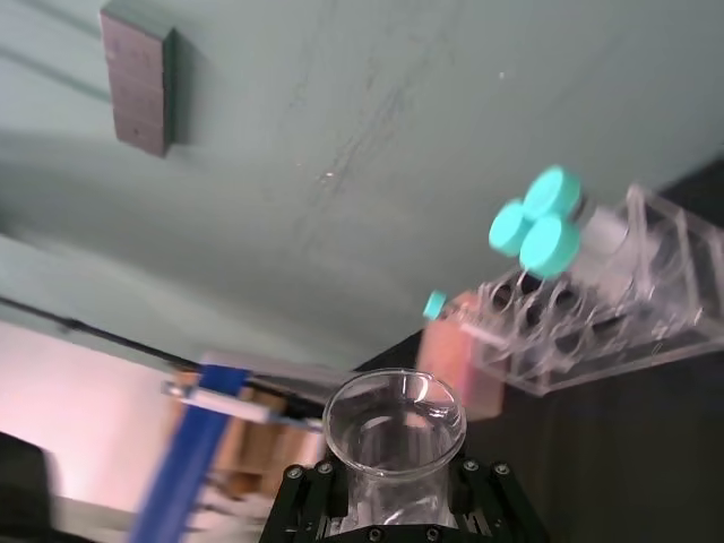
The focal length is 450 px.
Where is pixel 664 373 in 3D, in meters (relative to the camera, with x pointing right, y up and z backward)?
(0.195, -0.065, -0.283)

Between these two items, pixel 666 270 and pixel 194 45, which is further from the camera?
pixel 194 45

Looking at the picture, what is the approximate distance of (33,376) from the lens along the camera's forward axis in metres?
2.214

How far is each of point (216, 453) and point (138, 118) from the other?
0.565 m

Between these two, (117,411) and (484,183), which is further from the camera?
(117,411)

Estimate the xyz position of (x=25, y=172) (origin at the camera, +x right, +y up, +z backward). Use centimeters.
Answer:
(-80.3, 23.9, -105.5)

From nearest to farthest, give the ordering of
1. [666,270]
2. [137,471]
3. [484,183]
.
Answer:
[666,270] → [484,183] → [137,471]

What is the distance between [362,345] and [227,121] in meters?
0.927

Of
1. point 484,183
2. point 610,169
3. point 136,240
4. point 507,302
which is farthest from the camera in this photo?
point 136,240

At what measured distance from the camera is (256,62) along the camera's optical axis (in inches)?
25.78

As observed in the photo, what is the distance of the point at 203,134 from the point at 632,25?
67.1cm

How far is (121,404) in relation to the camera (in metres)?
2.315

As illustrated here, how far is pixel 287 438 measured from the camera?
1849 millimetres

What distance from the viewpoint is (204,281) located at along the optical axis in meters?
1.353

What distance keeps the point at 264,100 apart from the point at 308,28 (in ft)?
0.505

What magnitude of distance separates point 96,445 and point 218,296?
145.1cm

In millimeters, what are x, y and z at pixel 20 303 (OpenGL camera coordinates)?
(-1527, -140, -1980)

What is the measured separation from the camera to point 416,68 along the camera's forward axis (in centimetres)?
60.3

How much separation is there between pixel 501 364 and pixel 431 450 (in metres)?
0.306

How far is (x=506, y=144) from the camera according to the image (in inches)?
26.51

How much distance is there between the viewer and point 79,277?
1572 mm

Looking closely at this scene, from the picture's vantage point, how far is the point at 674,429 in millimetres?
265

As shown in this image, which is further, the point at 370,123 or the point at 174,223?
the point at 174,223
